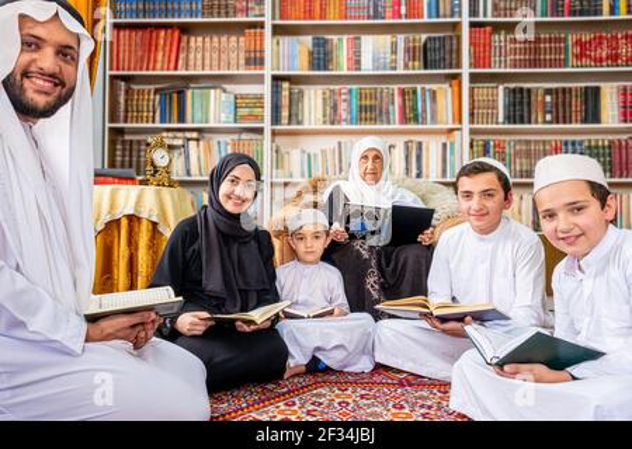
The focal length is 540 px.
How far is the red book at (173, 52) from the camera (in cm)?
349.6
